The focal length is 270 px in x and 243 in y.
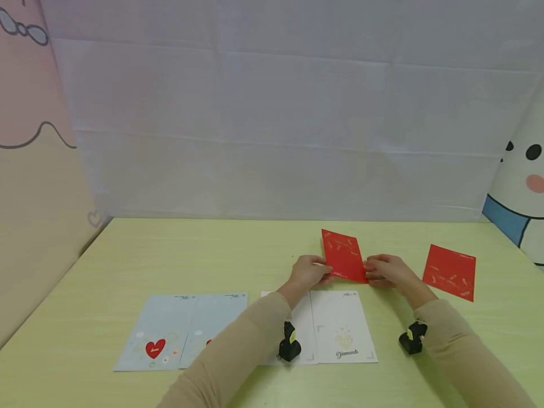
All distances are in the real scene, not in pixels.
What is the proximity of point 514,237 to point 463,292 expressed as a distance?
24.7cm

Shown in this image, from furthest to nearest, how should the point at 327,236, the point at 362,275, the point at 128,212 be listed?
the point at 128,212, the point at 327,236, the point at 362,275

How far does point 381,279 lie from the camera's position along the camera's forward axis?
1.750ft

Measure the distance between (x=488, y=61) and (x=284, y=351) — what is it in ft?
2.30

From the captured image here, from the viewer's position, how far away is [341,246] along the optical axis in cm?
59.0

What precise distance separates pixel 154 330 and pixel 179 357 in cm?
7.1

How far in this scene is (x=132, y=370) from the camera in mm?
413

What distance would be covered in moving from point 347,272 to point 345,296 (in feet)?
0.17

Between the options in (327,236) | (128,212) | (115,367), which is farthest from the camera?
(128,212)

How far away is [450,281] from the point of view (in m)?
0.53

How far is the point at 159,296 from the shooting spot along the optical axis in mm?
517

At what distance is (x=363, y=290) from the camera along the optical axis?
51.8 centimetres

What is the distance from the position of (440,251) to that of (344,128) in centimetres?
37.6

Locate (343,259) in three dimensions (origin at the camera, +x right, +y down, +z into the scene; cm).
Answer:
(15.1, 12.9, 56.0)

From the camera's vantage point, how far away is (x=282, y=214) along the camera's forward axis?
2.090ft

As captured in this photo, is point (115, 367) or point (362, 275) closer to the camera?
point (115, 367)

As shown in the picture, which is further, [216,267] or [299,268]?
[216,267]

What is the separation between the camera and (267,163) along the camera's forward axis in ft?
1.94

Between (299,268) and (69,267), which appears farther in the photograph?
(69,267)

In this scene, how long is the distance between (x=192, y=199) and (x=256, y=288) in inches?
10.74

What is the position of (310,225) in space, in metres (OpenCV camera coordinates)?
(0.094, 0.057, 0.647)

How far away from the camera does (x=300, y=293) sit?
43.4cm

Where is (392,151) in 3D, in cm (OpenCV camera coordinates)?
(27.1, -13.2, 59.4)
